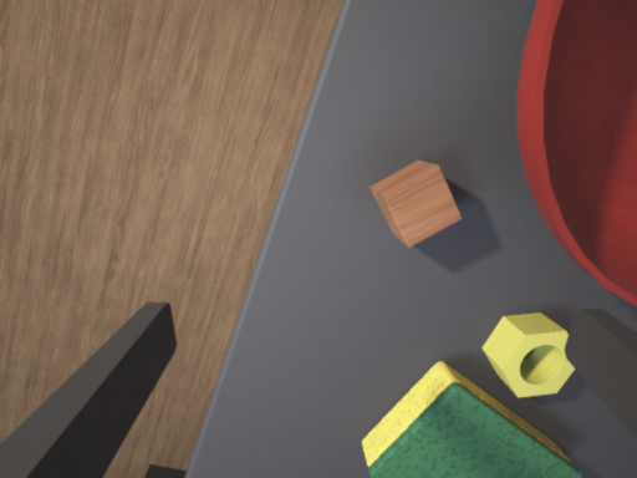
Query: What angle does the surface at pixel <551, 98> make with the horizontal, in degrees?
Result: 28
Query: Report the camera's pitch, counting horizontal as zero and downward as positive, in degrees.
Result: 73
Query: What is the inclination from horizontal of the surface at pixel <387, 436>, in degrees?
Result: 88
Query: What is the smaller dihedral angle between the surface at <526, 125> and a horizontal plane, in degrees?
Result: 77
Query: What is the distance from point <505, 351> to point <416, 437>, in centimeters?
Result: 6.6
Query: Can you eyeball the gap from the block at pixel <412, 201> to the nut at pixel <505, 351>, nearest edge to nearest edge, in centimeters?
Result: 7.7
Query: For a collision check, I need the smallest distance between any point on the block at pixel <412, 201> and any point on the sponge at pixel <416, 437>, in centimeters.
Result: 8.3
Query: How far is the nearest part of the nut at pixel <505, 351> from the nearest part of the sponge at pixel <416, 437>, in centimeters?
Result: 1.3
